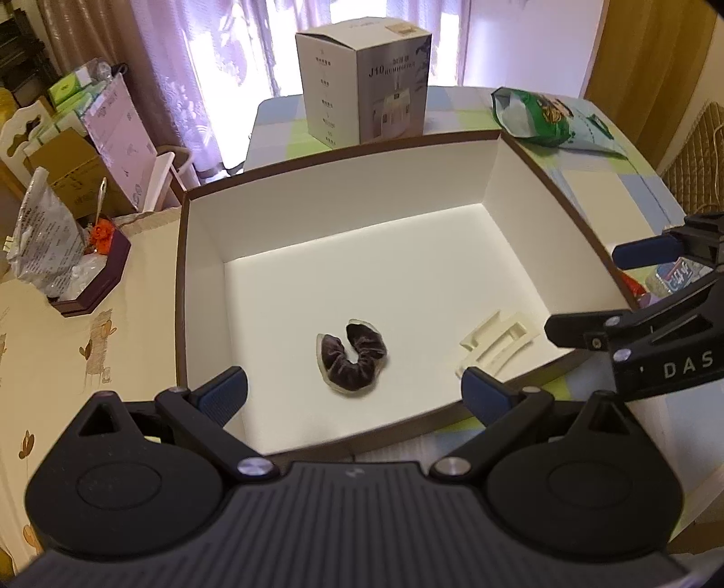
What depth would a depth sensor at the camera report for the brown-edged box at [491, 181] (cm)? Approximately 37.5 cm
So how far away from us is the spot at pixel [225, 35] in this picture (cm)? Approximately 103.7 cm
Depth check: which is nearer the camera, the spot at pixel [199, 265] or the spot at pixel [167, 332]? The spot at pixel [199, 265]
From the viewpoint of this shot, is the spot at pixel [292, 436] under 40 cm away? Yep
Taking depth into account, what's the distance between the spot at pixel [292, 436] and the brown-edged box at [491, 181] (cm)? Approximately 35.8 cm
Give me the range from the camera to the spot at pixel [210, 36]. (in cm) Approximately 101.6 cm
